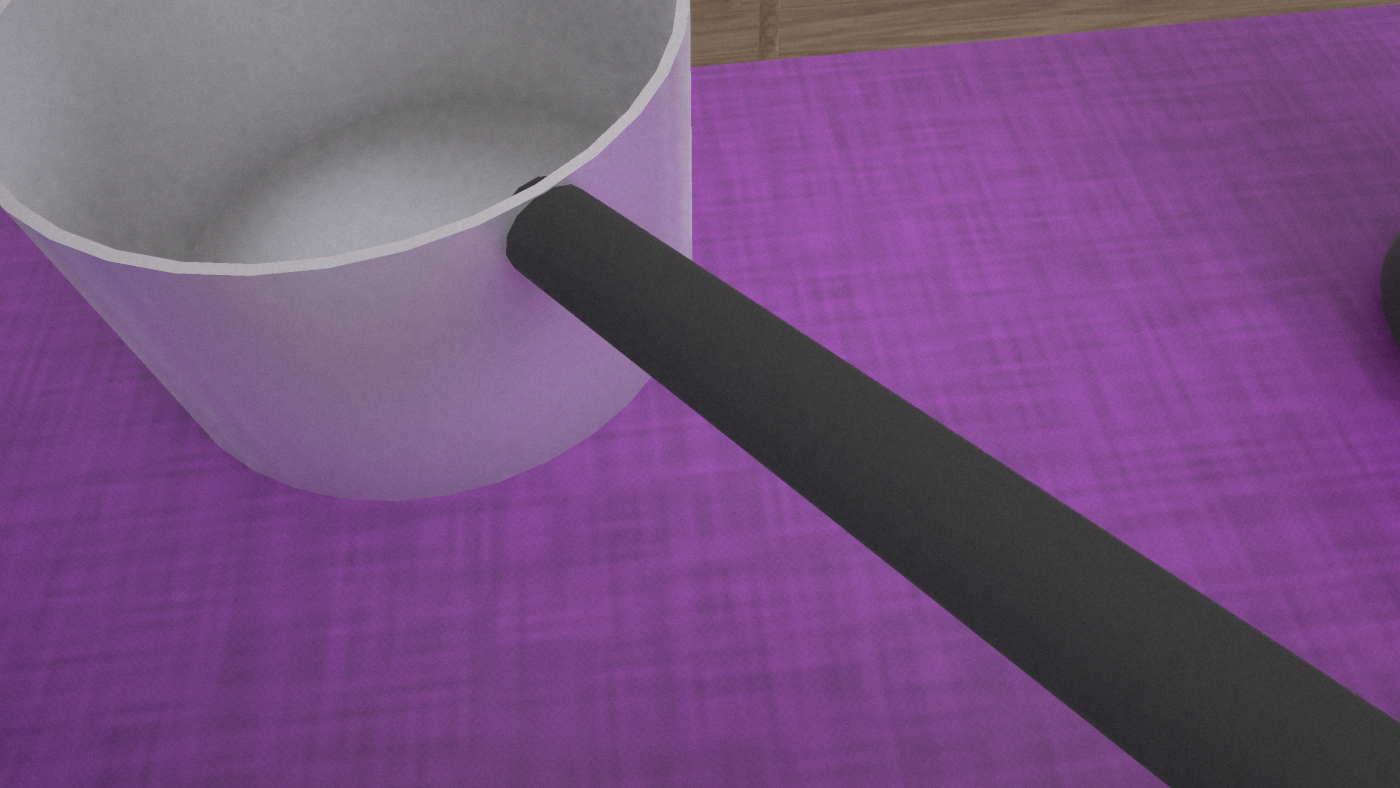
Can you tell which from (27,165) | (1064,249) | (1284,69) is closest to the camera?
(27,165)

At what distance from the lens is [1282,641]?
23.7cm

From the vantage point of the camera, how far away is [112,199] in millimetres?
275

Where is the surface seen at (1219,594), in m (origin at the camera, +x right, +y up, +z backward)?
(0.130, -0.050, -0.244)

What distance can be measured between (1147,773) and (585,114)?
0.26 metres

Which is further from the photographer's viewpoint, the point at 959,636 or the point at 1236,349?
the point at 1236,349

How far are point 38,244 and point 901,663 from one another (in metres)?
0.21

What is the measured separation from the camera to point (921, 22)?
1.74m

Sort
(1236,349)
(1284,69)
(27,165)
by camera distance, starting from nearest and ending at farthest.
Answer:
(27,165) < (1236,349) < (1284,69)

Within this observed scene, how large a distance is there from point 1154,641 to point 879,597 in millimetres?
133

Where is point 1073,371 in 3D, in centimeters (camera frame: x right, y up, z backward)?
(10.9, 0.7, -28.3)

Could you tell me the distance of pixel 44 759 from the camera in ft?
0.75

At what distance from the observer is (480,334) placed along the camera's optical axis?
0.711 ft

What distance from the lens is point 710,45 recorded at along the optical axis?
5.624 ft

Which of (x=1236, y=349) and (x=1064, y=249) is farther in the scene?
(x=1064, y=249)

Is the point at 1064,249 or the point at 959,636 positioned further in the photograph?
the point at 1064,249

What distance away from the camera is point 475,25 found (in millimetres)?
328

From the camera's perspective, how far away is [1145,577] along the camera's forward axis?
0.12m

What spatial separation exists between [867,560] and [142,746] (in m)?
0.18

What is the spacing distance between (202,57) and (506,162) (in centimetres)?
9.6

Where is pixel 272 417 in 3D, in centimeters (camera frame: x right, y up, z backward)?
(-10.2, -0.6, -23.2)

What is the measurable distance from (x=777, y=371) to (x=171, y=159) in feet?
0.78

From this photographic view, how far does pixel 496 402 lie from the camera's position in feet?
0.78
